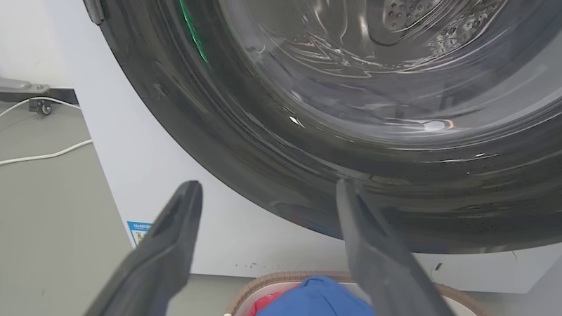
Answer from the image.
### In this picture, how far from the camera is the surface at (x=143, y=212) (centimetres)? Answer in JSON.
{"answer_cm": 45.8}

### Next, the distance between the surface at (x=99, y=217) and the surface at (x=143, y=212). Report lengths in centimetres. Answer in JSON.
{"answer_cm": 29.4}

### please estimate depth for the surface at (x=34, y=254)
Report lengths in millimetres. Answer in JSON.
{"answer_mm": 606}

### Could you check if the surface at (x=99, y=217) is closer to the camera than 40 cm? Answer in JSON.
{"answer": false}

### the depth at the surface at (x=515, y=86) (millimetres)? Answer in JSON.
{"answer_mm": 335}

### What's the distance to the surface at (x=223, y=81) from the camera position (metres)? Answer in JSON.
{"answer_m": 0.318}

